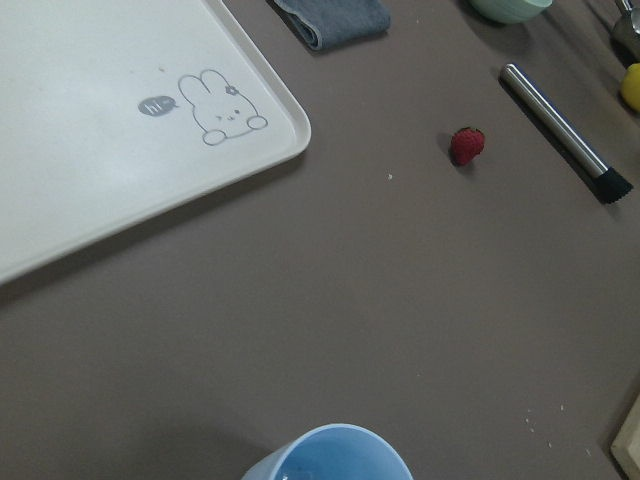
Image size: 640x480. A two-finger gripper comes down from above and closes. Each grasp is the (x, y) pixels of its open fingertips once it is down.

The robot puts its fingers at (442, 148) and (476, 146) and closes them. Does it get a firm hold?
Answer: Yes

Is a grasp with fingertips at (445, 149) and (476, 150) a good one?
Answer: Yes

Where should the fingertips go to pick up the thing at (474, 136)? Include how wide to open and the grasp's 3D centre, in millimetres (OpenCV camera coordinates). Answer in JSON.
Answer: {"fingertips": [[449, 127], [467, 173]], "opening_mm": 54, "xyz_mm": [136, -92, 460]}

